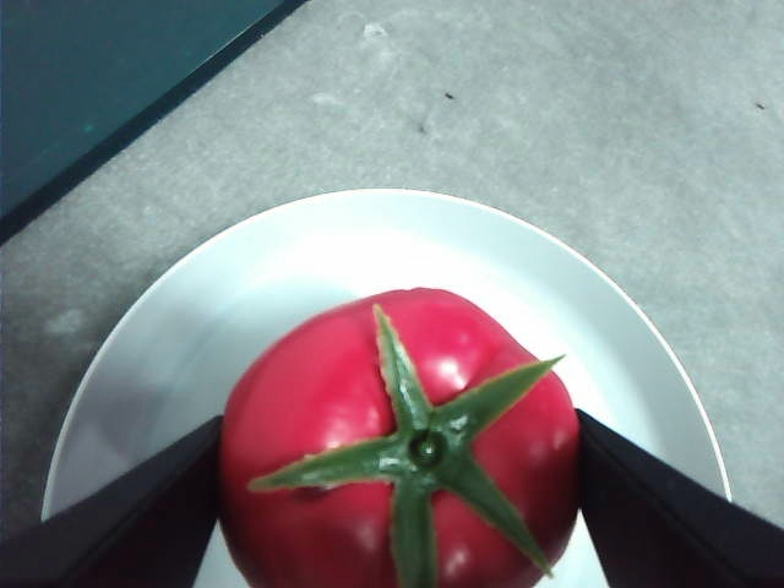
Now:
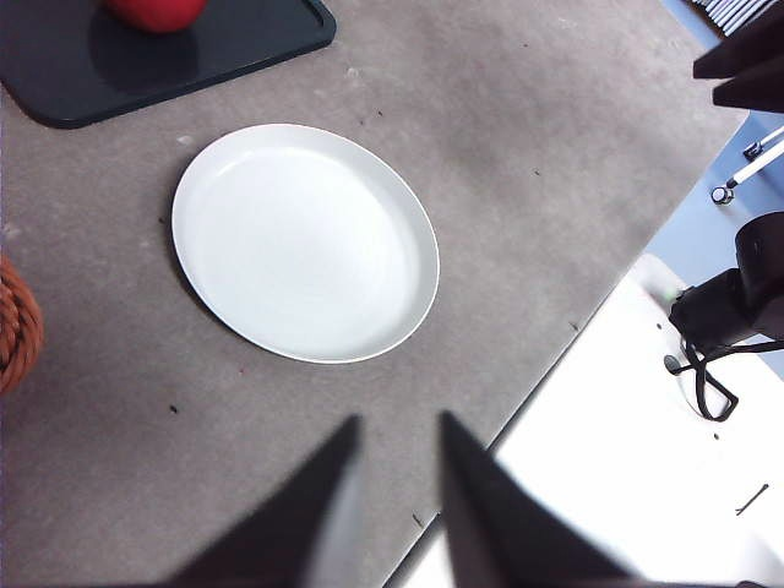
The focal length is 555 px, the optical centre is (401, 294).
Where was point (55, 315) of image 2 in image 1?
out of view
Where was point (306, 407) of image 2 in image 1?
out of view
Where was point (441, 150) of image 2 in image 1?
[584, 126]
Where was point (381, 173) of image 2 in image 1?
[503, 235]
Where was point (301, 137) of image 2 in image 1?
[316, 220]
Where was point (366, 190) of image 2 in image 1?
[482, 281]
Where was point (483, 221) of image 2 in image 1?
[716, 247]
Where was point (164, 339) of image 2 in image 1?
out of view
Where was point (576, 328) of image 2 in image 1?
out of view
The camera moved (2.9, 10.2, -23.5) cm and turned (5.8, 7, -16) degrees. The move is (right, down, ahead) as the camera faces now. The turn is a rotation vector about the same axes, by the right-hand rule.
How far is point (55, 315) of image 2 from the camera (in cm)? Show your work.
Match in image 1: out of view, so can't triangulate
Depth by eye ≈ 30.7 cm
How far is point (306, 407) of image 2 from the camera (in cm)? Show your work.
Match in image 1: out of view, so can't triangulate
Depth by eye ≈ 34.5 cm
